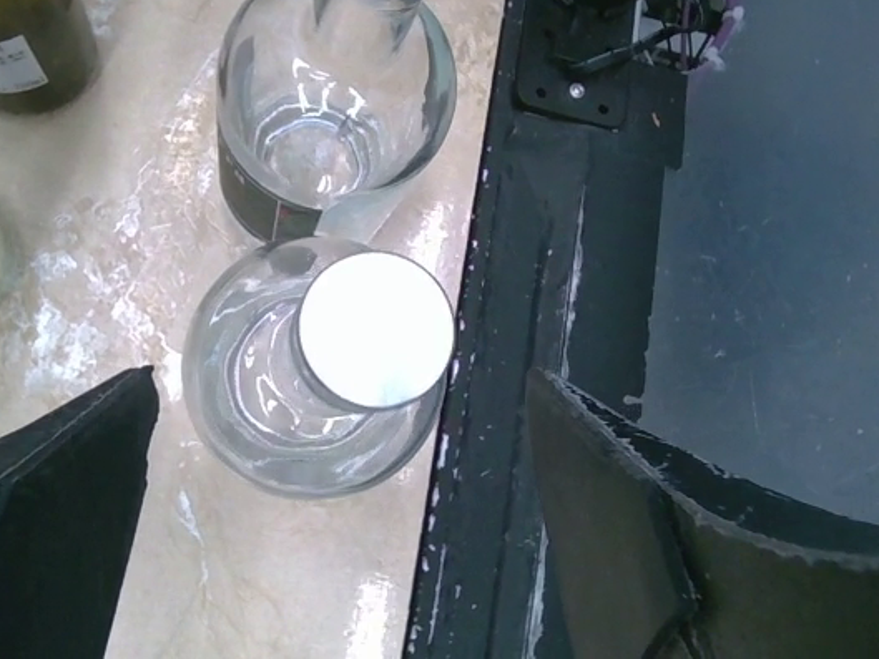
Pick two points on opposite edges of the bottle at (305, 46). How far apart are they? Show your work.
Real size ≈ 8.3 cm
Edge pixels: (225, 40), (452, 58)
Size in pixels = √((452 - 225)² + (58 - 40)²) = 228 px
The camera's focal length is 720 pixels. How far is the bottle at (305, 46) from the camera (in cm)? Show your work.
Distance from the camera = focal length × real size / size in pixels = 720 × 8.3 / 228 = 26.2 cm
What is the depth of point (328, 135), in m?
0.25
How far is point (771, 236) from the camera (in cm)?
44.2
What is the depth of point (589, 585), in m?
0.11
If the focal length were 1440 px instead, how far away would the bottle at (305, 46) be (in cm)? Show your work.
Distance from the camera = focal length × real size / size in pixels = 1440 × 8.3 / 228 = 52.4 cm
